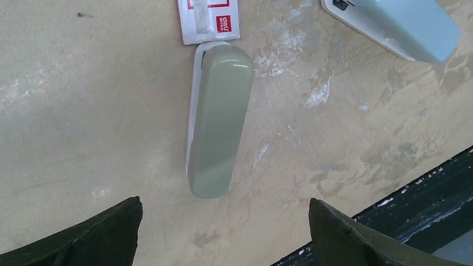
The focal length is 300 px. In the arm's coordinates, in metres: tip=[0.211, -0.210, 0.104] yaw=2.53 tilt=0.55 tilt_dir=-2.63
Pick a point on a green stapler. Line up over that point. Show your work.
Green stapler: at (218, 119)
Going straight down, the gripper lands at: (207, 165)
Offset right in the image: about 0.006 m
Offset up in the image: about 0.033 m
Image right, in the arm's axes = (cos(yaw), sin(yaw)) = (cos(2.53), sin(2.53)) = (-0.819, 0.574)
Image up, in the arm's axes = (-sin(yaw), cos(yaw)) = (-0.574, -0.819)
Move = offset right * image right + offset up * image up = 0.006 * (-0.819, 0.574) + 0.033 * (-0.574, -0.819) = (-0.024, -0.024) m
Goal = tip + move = (0.211, -0.210) + (-0.024, -0.024) = (0.187, -0.234) m
Distance to move = sqrt((-0.024)^2 + (-0.024)^2) = 0.034 m
Already lined up (within 0.02 m)? 0.034 >= 0.02, so no
